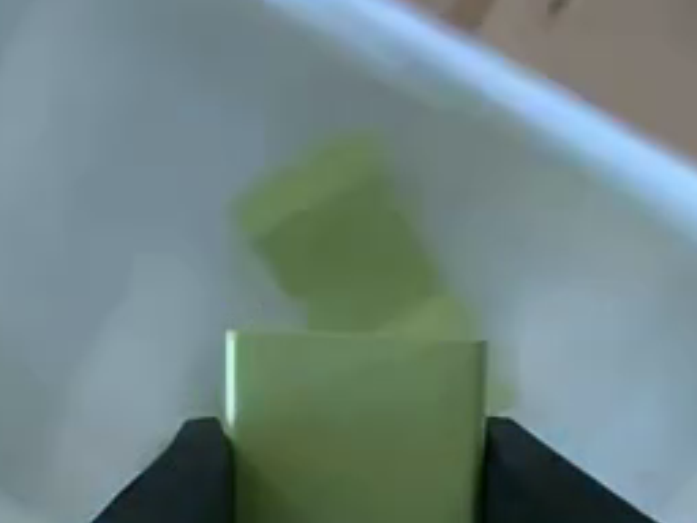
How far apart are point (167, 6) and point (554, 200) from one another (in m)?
0.095

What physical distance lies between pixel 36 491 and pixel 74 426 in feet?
0.060

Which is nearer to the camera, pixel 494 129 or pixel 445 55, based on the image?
pixel 445 55

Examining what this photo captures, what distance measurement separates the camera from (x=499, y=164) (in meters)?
0.194

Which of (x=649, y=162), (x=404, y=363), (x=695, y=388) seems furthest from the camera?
(x=695, y=388)

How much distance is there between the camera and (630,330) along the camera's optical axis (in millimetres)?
192

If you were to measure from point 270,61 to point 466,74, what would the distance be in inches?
2.46

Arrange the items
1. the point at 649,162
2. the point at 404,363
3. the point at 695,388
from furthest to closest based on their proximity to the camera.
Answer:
1. the point at 695,388
2. the point at 649,162
3. the point at 404,363

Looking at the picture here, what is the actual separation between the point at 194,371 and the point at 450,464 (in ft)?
0.360

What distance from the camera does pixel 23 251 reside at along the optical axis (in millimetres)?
200

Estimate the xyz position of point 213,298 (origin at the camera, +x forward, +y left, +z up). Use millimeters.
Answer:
(197, 31, -8)

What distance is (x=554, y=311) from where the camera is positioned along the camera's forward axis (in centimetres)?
19.2

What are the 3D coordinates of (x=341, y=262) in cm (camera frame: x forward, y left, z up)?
(19.3, 0.2, 0.0)

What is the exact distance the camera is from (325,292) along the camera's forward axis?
0.193 metres

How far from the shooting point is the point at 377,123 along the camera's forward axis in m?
0.196

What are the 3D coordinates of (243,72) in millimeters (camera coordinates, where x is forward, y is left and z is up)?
(198, 24, 42)

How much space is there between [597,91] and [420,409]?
0.121m

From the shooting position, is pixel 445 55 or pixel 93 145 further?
pixel 93 145

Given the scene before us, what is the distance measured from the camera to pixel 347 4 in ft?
0.497

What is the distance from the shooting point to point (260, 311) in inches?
7.70

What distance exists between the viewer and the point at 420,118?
0.641 feet

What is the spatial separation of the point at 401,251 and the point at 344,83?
1.54 inches
